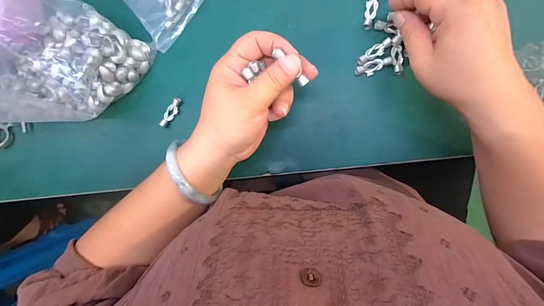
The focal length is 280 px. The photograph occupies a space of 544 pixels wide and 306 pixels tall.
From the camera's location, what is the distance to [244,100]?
8.79 inches

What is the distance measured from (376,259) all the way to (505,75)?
156 mm

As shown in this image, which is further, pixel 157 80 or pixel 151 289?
pixel 157 80

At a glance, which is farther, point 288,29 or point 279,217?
point 288,29

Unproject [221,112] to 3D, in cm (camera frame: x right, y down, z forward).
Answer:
(-4.1, -3.3, 22.8)

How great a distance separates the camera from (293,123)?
31.3cm

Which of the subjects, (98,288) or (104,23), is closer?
(98,288)

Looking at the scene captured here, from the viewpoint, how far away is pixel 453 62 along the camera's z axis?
20.6 centimetres

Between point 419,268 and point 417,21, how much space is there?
0.624 feet

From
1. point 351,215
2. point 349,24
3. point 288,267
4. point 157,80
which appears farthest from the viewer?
point 157,80

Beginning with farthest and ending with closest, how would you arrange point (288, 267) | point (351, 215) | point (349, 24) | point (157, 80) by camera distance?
point (157, 80) > point (349, 24) > point (351, 215) > point (288, 267)

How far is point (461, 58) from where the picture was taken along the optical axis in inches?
7.97

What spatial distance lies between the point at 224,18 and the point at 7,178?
0.350m

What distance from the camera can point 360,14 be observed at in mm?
297

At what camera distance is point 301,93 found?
0.307m

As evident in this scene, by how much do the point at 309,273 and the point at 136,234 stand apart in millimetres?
167

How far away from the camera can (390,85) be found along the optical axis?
30.0 centimetres

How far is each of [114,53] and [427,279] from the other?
1.116 ft

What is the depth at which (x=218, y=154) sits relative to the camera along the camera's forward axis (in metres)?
0.235

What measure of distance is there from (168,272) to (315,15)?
283 mm

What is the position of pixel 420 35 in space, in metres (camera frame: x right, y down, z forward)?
(0.121, -0.096, 0.231)

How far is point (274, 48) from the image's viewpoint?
232mm

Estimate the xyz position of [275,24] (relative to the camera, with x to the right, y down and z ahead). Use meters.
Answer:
(0.003, -0.141, 0.312)
